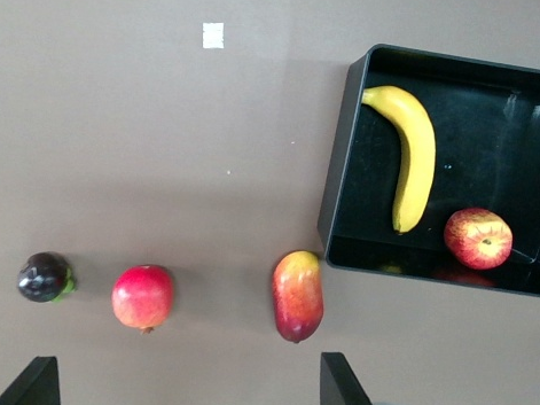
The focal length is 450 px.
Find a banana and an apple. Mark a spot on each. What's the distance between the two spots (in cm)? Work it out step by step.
Banana: at (393, 102), depth ≈ 51.4 cm
Apple: at (477, 236), depth ≈ 51.9 cm
Gap in the image plane ≈ 18.6 cm
Depth gap = 51.9 - 51.4 = 0.5 cm
Distance = √(gap in the image plane² + depth gap²) = √(18.6² + 0.5²) = 18.6 cm
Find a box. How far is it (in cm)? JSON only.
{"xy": [506, 122], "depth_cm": 55.3}
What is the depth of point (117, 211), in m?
0.582
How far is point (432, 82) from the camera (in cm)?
54.4
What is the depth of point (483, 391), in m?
0.635
